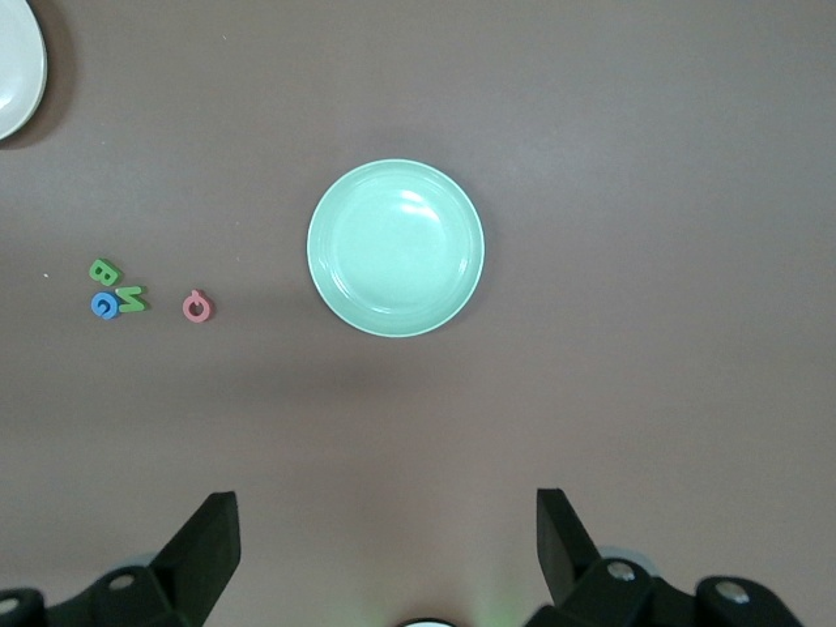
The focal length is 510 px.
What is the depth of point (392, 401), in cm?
62.5
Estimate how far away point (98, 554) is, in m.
0.681
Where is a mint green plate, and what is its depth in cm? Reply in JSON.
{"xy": [396, 241], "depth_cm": 58.5}
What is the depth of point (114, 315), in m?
0.605
